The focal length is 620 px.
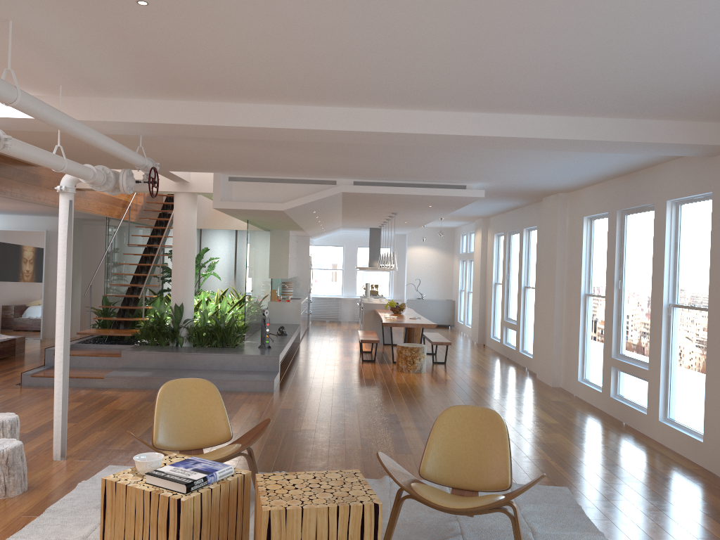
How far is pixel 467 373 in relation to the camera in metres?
9.64

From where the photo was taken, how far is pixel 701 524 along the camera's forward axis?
4065mm

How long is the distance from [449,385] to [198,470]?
5.85 metres

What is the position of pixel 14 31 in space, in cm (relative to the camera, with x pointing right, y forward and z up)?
(-184, 332, 127)

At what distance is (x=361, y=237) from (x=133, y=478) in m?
14.9

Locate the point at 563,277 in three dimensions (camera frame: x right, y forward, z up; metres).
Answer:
(2.84, 8.69, -0.10)

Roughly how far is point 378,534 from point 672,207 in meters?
4.65

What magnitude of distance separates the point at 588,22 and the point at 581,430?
4.57 m

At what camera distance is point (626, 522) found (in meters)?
4.06

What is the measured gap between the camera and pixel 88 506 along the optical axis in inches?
158

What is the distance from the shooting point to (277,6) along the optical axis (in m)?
2.88

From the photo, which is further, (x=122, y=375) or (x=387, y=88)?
(x=122, y=375)

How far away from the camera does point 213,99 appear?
4.58 m

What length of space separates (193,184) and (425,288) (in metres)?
9.56

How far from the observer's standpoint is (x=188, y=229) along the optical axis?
893 centimetres

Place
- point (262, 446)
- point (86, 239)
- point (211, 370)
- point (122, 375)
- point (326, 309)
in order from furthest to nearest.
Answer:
1. point (326, 309)
2. point (86, 239)
3. point (211, 370)
4. point (122, 375)
5. point (262, 446)

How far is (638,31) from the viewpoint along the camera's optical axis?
3035 millimetres

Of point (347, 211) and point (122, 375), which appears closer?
point (122, 375)

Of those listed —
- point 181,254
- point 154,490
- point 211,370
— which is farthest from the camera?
point 181,254

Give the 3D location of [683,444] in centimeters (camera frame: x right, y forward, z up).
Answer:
(290, 559, -157)

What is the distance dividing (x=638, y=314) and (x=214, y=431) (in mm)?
4635

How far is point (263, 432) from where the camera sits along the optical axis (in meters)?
4.16
